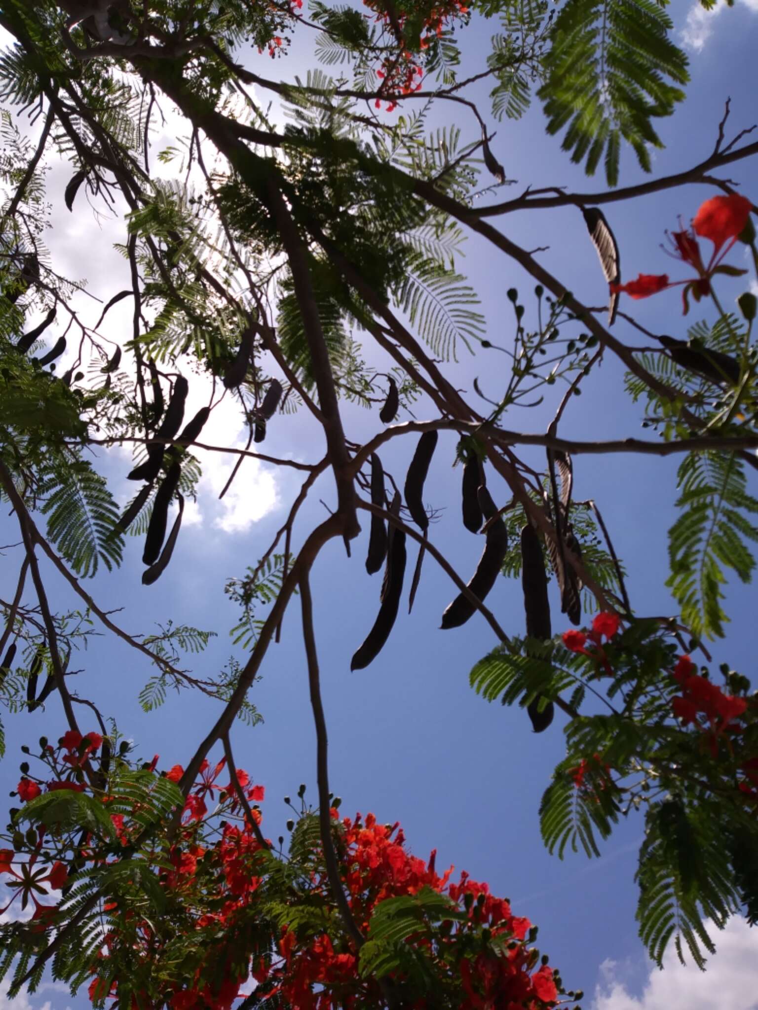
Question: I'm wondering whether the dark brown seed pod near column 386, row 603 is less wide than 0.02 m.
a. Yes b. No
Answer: b

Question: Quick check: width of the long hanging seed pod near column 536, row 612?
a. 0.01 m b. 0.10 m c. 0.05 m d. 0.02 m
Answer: c

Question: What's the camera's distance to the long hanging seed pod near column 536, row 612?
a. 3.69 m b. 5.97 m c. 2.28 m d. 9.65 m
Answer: c

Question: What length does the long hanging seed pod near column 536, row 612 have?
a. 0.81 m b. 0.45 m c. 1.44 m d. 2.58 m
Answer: b

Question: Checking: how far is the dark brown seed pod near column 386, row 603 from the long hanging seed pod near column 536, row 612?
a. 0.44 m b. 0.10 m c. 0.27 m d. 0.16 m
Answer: a

